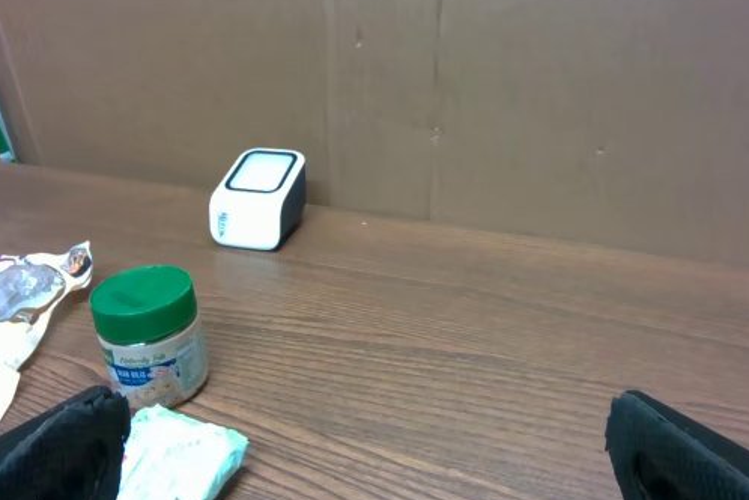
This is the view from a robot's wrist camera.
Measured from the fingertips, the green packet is 23 centimetres away.
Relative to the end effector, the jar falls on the left.
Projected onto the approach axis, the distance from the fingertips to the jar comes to 20 centimetres.
